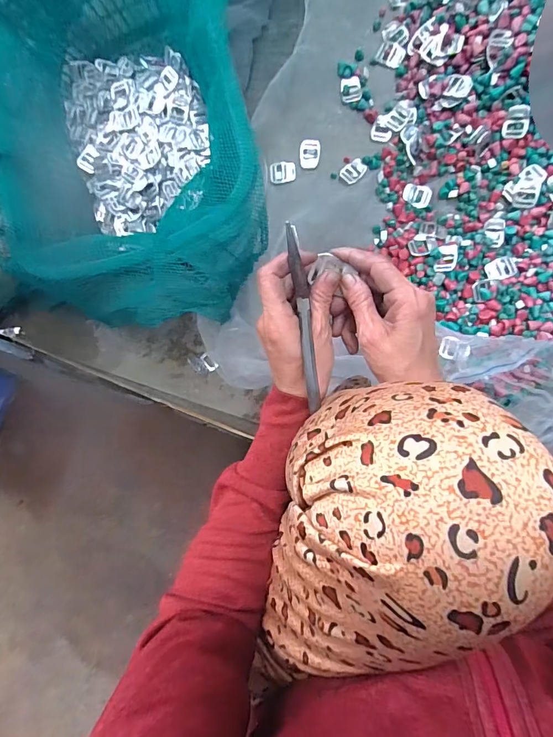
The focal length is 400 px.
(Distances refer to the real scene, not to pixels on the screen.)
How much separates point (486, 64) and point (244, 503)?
24.80 inches

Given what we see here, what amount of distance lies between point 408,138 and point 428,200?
90 millimetres

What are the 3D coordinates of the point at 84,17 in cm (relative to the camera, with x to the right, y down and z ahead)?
(-29.6, -54.1, 61.6)

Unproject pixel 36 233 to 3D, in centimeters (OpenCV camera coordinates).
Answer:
(-32.7, -18.4, 54.7)

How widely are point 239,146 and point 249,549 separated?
41.3 cm

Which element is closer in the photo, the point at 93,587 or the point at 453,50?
the point at 453,50

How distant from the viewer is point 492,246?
555 mm

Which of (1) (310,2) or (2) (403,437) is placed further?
(1) (310,2)

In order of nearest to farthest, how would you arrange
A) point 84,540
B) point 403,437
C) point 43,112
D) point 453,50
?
point 403,437 → point 453,50 → point 43,112 → point 84,540

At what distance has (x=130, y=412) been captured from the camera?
826mm

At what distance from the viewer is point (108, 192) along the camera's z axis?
609 mm

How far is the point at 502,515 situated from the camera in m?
0.14

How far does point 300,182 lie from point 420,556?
22.83 inches

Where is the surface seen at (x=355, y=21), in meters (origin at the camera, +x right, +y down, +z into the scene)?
(0.117, -0.513, 0.592)

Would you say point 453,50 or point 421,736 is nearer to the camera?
point 421,736

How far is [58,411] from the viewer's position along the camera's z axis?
33.25 inches

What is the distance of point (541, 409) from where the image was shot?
503 millimetres

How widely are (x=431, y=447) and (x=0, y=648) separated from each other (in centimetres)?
112.4

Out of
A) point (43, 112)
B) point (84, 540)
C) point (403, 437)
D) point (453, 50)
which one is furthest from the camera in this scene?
point (84, 540)

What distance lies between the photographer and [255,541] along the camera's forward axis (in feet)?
1.03

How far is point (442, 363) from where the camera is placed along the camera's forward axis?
1.774 feet

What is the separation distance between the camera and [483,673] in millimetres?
212

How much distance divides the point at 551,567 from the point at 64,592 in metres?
0.98
